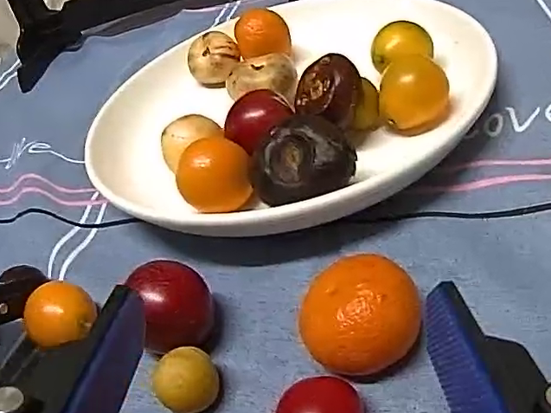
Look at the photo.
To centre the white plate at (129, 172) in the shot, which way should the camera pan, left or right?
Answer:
left
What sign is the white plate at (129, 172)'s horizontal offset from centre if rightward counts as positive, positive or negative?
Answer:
negative
